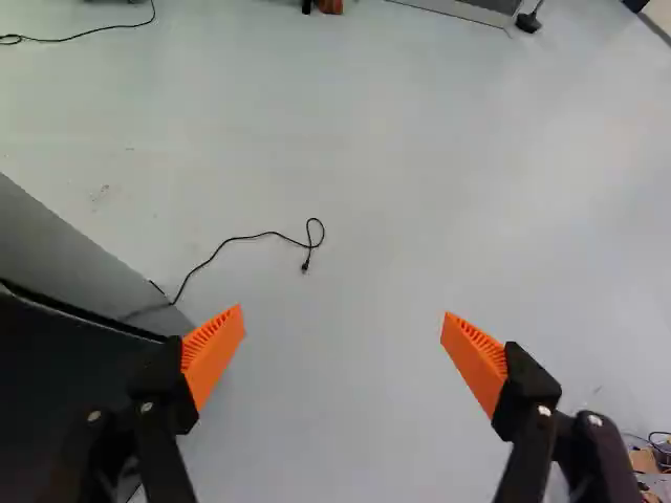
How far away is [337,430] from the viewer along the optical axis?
0.881 meters

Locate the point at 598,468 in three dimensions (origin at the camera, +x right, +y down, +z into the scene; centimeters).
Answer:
(8.8, 7.1, 8.3)

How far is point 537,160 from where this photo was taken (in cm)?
175.5

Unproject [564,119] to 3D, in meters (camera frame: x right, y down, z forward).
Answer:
(1.843, -1.216, 2.075)

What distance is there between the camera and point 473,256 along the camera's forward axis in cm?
130.4

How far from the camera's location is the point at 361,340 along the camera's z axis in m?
1.033

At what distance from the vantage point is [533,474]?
83 millimetres

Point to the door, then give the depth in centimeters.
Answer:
[63,393], 31.6 centimeters

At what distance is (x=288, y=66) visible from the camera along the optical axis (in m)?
1.714

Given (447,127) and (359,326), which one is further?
(447,127)

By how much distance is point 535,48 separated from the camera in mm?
2645

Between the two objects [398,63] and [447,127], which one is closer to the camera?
[447,127]

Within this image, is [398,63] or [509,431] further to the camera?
[398,63]

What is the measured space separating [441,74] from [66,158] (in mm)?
2509

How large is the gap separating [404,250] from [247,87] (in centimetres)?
140.6

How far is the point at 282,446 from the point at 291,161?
4.204ft

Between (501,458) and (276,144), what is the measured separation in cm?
177.4

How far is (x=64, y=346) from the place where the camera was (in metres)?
0.276
